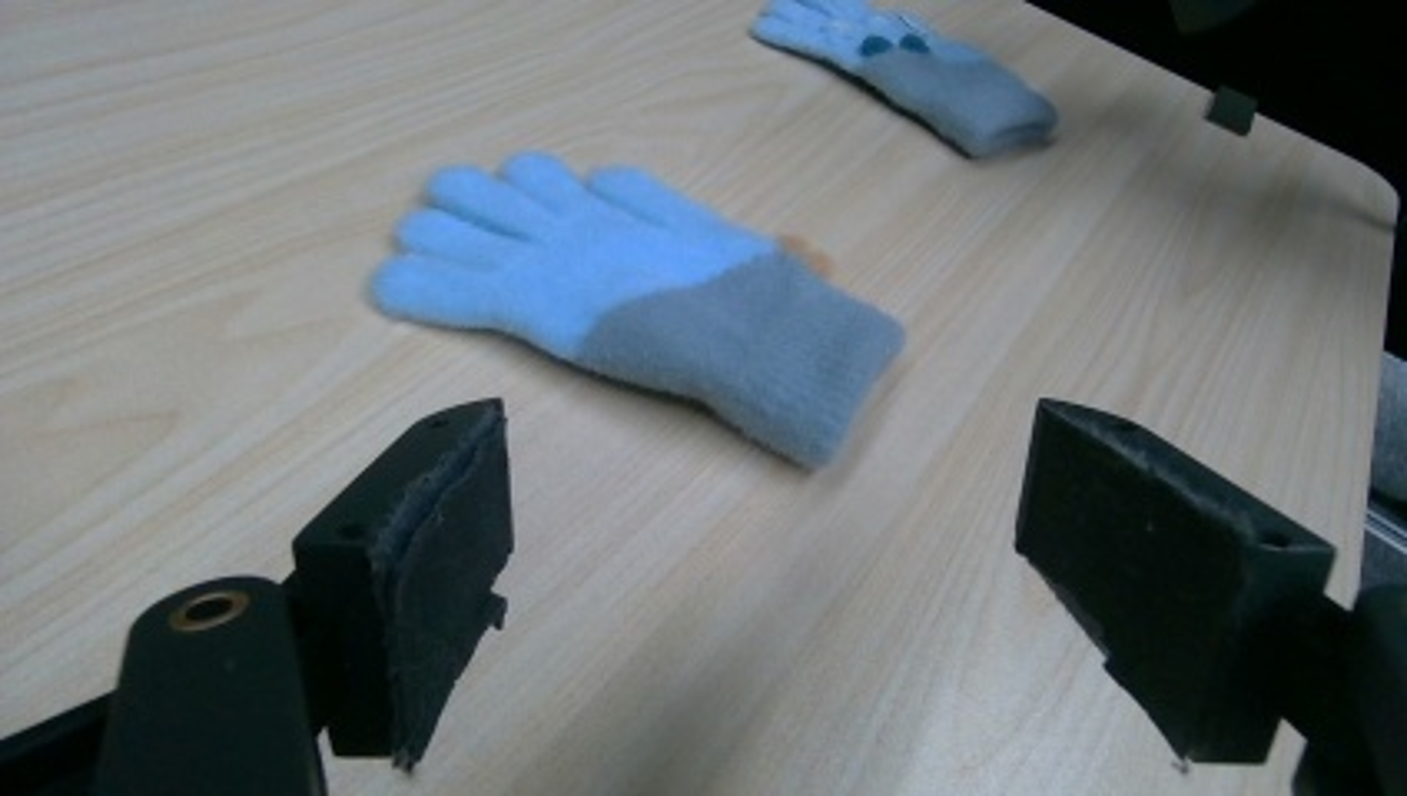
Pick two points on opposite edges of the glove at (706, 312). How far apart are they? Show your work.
True span ≈ 12.9 cm
Opposite edges: (424, 209), (879, 375)
Span in pixels = √((879 - 424)² + (375 - 209)²) = 484 px
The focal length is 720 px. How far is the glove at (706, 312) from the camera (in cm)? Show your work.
Depth = focal length · true span / span in pixels = 720 · 12.9 / 484 = 19.2 cm
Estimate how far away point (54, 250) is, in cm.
16.9
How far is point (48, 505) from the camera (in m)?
0.133
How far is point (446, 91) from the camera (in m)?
0.241
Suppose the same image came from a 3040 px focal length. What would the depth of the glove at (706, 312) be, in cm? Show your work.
Depth = focal length · true span / span in pixels = 3040 · 12.9 / 484 = 81.0 cm
